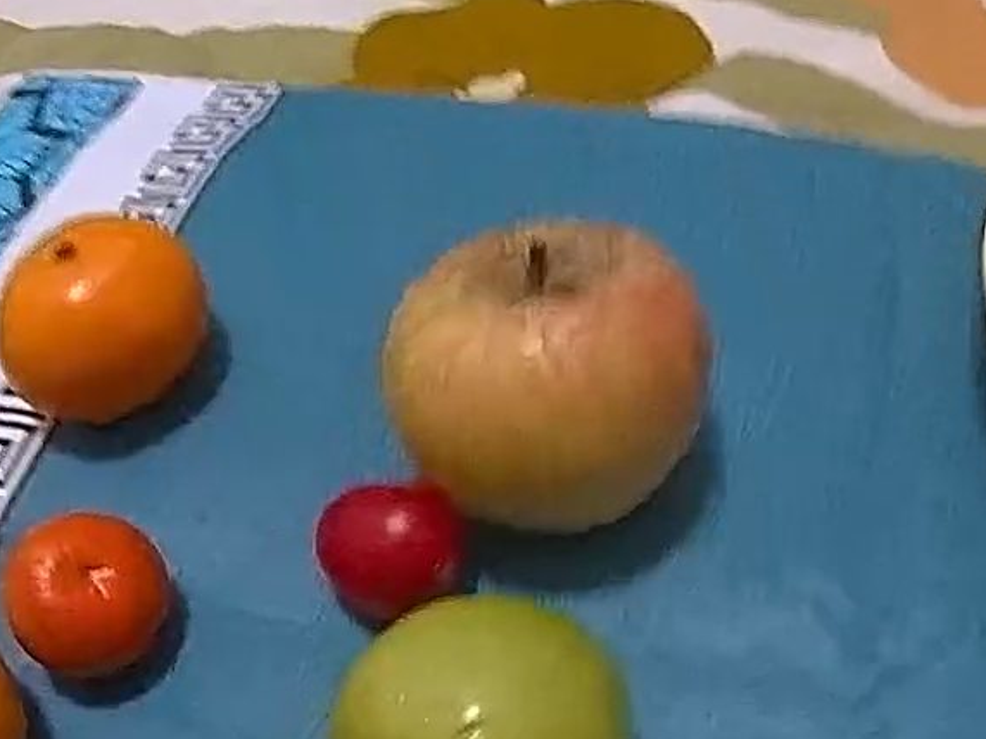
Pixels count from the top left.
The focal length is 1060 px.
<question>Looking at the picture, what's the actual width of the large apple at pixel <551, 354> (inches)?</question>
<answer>2.7 in.</answer>
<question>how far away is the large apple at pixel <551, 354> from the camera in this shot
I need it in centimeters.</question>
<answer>20.7 cm.</answer>
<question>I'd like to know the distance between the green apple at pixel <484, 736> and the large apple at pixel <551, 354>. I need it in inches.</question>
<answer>3.0 in.</answer>
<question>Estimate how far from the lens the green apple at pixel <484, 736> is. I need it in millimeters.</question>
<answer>178 mm.</answer>
